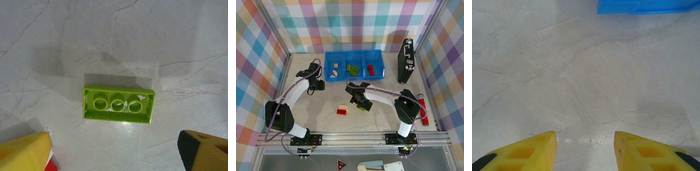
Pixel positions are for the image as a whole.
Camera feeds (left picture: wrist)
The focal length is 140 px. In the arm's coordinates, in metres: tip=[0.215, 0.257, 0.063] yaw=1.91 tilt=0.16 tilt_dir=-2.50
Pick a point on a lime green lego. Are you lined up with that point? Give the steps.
Lime green lego: pixel (119, 104)
Spot straight below the gripper: (116, 110)
Offset right in the image ≈ 0.003 m
Offset up in the image ≈ 0.004 m
Image right, in the arm's axes = (cos(yaw), sin(yaw)) = (cos(1.91), sin(1.91)) = (-0.333, 0.943)
Image up, in the arm's axes = (-sin(yaw), cos(yaw)) = (-0.943, -0.333)
Move = offset right × image right + offset up × image up = 0.003 × (-0.333, 0.943) + 0.004 × (-0.943, -0.333) = (-0.005, 0.001) m
New position = tip + move = (0.215, 0.257) + (-0.005, 0.001) = (0.210, 0.258) m
Length of the move = √((-0.005)² + 0.001²) = 0.005 m
Lined up (within 0.02 m)? 0.005 < 0.02, so yes
